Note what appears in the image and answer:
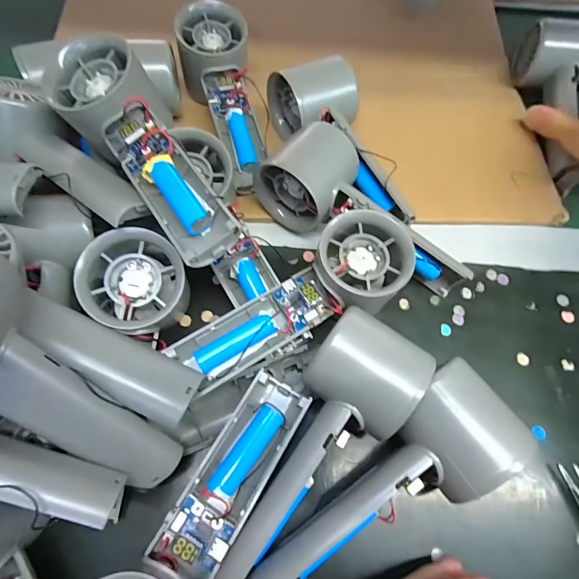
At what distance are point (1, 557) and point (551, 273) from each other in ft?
1.219

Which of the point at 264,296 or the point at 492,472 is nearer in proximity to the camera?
the point at 492,472

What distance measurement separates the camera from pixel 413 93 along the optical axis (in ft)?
1.291

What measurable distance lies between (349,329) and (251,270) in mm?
81

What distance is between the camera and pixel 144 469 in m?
0.199

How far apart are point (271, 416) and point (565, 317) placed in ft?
0.730

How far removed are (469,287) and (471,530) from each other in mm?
156

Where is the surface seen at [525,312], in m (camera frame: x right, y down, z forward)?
(0.169, 0.016, 0.272)

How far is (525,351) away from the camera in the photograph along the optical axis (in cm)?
26.1

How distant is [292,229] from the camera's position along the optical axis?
286 millimetres

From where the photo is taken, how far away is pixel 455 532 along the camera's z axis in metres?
0.218

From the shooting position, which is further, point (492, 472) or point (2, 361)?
point (492, 472)

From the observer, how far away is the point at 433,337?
0.865 ft

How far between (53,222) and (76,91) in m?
0.079

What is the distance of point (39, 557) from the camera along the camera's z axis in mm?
209

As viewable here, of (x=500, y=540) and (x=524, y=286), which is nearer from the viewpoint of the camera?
(x=500, y=540)

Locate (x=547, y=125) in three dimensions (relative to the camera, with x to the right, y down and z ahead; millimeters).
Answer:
(213, -135, 312)

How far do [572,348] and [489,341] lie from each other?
0.188 ft

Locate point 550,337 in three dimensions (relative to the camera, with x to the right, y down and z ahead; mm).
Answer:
(183, 34, 266)

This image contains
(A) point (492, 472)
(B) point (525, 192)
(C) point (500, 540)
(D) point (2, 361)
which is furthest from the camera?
(B) point (525, 192)

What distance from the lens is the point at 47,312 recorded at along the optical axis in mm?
194

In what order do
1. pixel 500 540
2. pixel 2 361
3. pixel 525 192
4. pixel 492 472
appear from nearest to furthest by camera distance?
pixel 2 361 → pixel 492 472 → pixel 500 540 → pixel 525 192

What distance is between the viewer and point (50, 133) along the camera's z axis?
0.820ft
